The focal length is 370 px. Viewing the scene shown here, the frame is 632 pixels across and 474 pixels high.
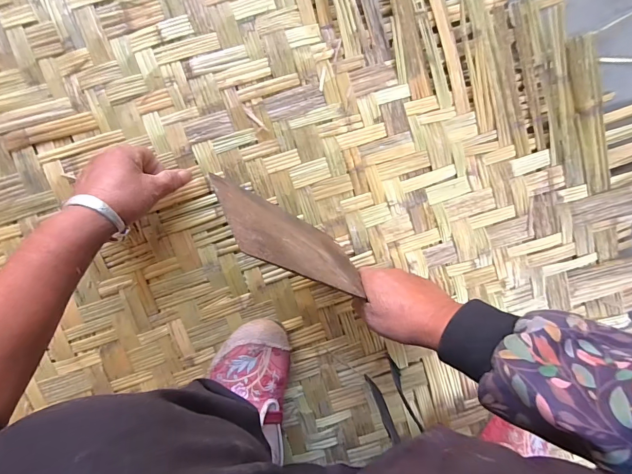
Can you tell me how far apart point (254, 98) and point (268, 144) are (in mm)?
55

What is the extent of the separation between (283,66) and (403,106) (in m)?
0.15

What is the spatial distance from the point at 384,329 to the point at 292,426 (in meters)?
0.23

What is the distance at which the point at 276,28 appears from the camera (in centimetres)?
42.3

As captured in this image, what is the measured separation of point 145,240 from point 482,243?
16.88 inches

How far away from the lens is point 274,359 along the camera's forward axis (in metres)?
0.44

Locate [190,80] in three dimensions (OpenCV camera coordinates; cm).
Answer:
(-14.3, -17.8, 41.0)

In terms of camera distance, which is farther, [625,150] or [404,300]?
[625,150]

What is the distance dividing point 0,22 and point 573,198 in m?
0.71

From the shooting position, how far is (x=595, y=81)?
19.45 inches

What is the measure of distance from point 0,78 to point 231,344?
392 millimetres

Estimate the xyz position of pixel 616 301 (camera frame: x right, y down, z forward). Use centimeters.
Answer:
(41.7, 9.1, 55.5)

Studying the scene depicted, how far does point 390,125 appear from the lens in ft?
1.53

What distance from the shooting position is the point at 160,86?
407mm

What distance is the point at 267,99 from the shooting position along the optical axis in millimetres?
434

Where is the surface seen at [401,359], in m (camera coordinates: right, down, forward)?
(0.112, 0.164, 0.505)

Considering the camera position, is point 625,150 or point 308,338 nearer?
point 308,338

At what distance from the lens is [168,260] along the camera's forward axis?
0.43 metres

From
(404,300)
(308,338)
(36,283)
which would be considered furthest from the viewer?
(308,338)

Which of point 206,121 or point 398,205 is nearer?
point 206,121

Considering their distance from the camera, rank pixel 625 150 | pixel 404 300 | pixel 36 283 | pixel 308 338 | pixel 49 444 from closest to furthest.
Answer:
pixel 49 444
pixel 36 283
pixel 404 300
pixel 308 338
pixel 625 150

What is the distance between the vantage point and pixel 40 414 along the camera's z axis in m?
0.13

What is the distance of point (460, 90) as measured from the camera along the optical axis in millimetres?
476
